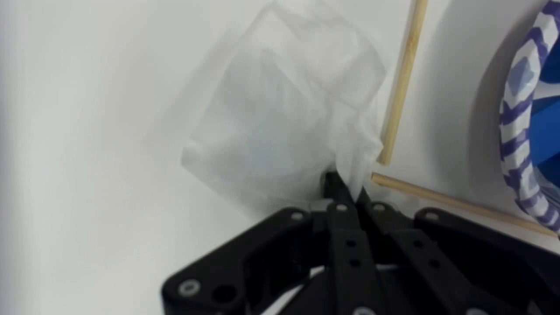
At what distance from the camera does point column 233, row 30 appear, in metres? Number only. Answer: 0.154
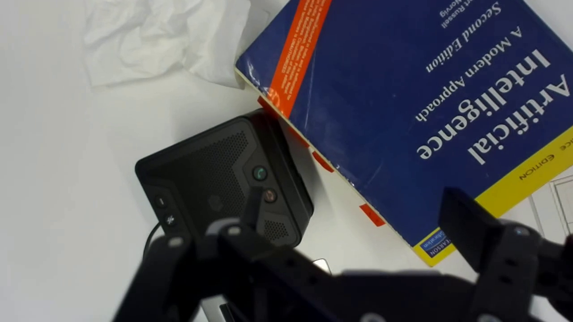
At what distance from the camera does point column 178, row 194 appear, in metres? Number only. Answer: 0.284
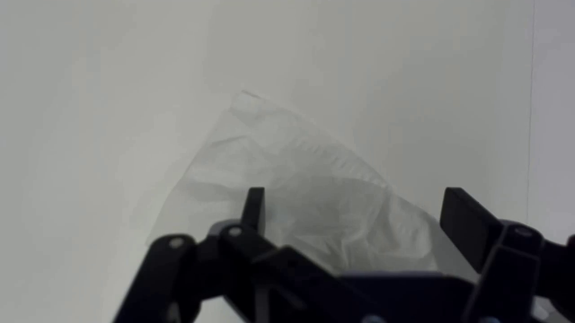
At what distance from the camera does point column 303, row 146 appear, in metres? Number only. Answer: 0.221
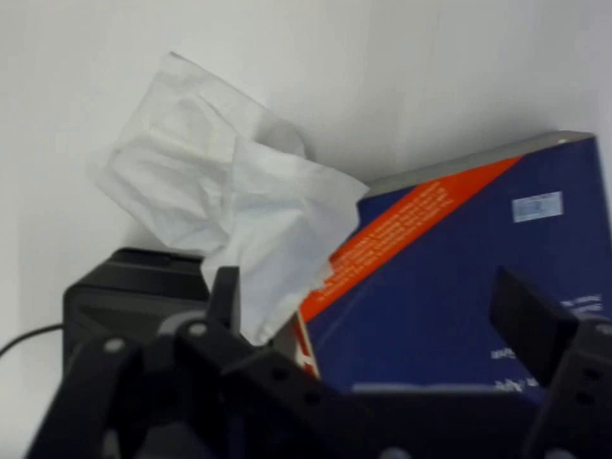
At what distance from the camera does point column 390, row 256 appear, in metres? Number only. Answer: 0.279
